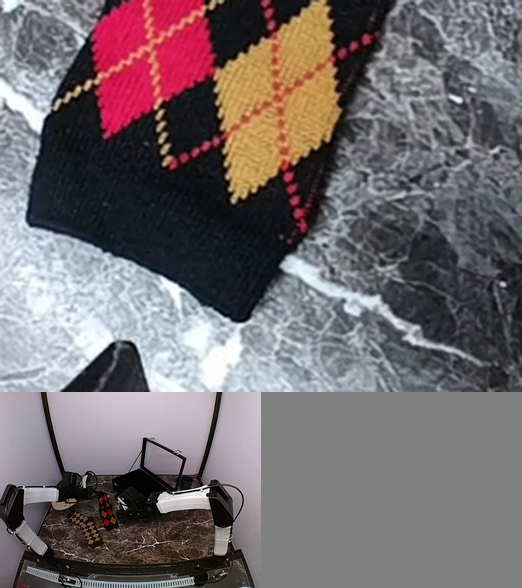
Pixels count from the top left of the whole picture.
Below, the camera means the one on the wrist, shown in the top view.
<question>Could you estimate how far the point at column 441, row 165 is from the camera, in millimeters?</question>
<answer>172 mm.</answer>
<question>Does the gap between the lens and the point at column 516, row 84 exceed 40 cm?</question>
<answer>No</answer>
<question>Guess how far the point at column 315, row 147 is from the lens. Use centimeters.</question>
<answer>About 17.3 cm.</answer>
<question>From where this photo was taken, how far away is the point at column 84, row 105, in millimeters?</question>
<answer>It's about 185 mm away.</answer>
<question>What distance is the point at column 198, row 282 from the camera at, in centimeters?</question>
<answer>The depth is 17.9 cm.</answer>
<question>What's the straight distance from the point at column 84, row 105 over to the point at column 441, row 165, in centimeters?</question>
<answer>9.9 cm or so.</answer>
